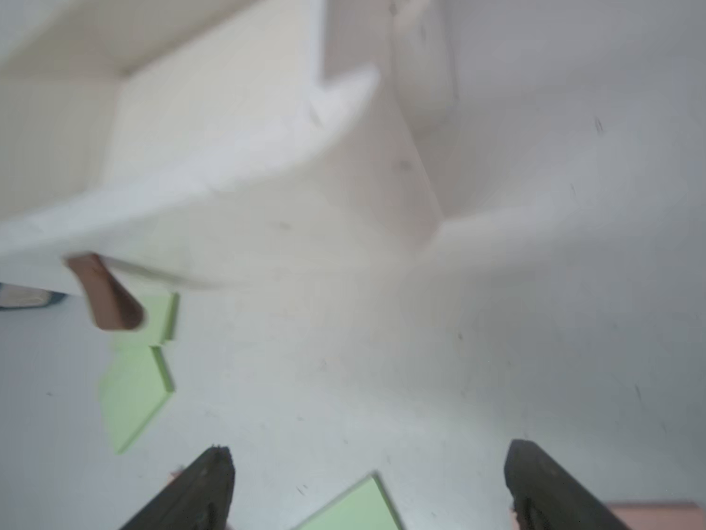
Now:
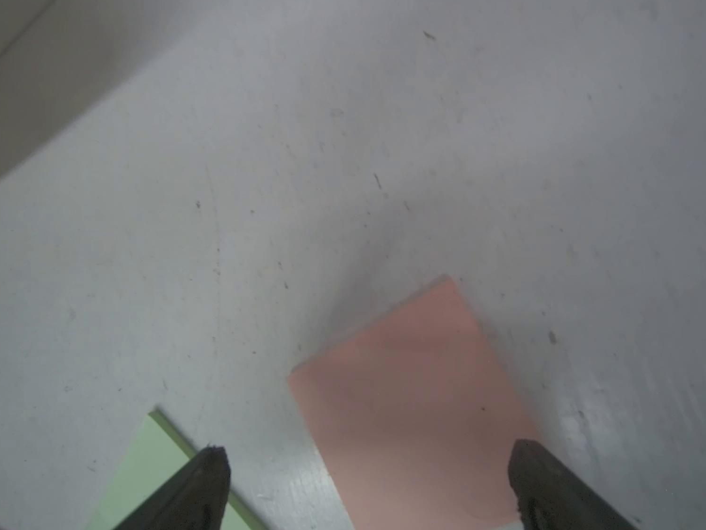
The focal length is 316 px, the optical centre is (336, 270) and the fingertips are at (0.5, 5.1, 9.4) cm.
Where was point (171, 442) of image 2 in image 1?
[385, 507]
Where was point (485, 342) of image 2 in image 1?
out of view
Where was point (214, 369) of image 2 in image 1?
[439, 469]
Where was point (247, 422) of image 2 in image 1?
[459, 528]
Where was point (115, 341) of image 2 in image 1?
[352, 402]
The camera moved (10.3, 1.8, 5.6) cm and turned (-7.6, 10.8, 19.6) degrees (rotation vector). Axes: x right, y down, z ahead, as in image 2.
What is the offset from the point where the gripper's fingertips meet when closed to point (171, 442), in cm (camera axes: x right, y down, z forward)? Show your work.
Same point in image 1: (385, 507)
Lens distortion: small
With the camera's turn undone = (385, 507) rotated by (7.6, -10.8, -19.6) degrees = (386, 425)
Disparity in x = 386 - 171 = 215 px
Pixels from centre = 386 - 336 = 50 px
Depth = (focal length · move right - pixels from centre · move ahead) / disparity = (316 · 10.3 - 50 · 5.6) / 215 = (3254.8 - 280) / 215 = 2974.8 / 215 = 13.8 cm
Right of the camera ≈ -7.2 cm
Down from the camera ≈ 7.0 cm
Offset = (right, down, depth) - fingertips = (-7.2, 7.0, 13.8) - (0.5, 5.1, 9.4) = (-7.7, 1.9, 4.4) cm
If I closed now, would that point be between the fingertips? no
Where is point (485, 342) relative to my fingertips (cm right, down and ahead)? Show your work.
Same point in image 1: out of view, so can't triangulate
Estimated depth ≈ 11.0 cm
Right of the camera ≈ 5.2 cm
Down from the camera ≈ 2.3 cm
Offset = (right, down, depth) - fingertips = (5.2, 2.3, 11.0) - (0.5, 5.1, 9.4) = (4.7, -2.8, 1.6) cm
If I closed now, would that point be between the fingertips? no
